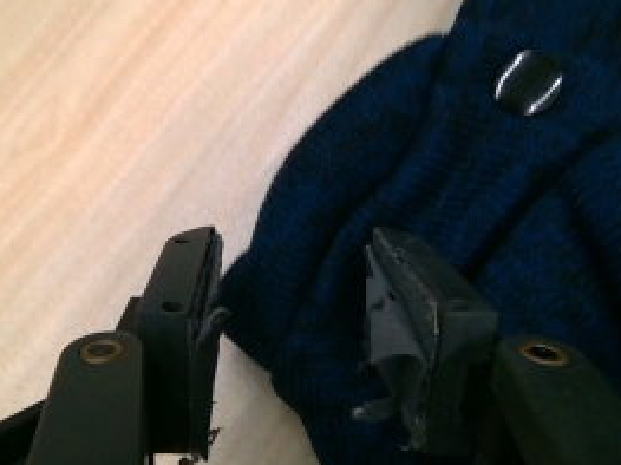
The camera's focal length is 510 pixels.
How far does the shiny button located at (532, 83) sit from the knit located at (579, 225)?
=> roughly 2.9 centimeters
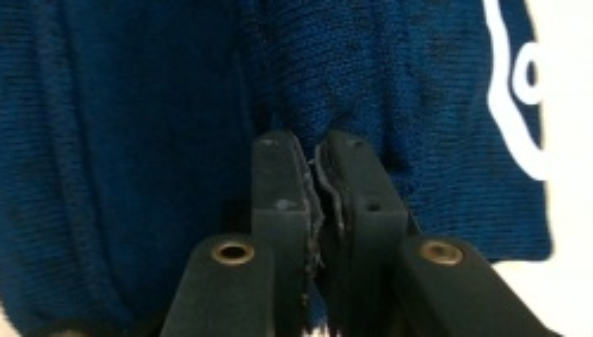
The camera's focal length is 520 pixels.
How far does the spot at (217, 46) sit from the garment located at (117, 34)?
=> roughly 3.2 centimeters
